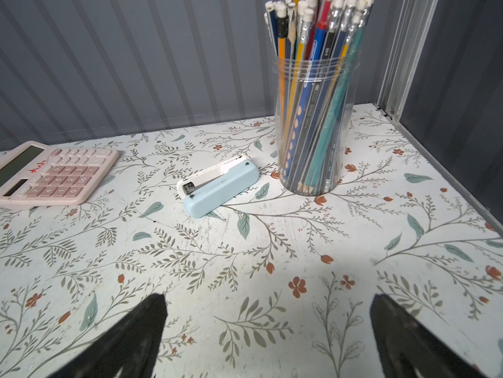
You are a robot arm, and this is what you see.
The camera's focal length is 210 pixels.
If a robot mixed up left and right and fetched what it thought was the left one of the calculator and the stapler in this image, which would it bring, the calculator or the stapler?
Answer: The stapler
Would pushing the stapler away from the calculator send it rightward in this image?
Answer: Yes
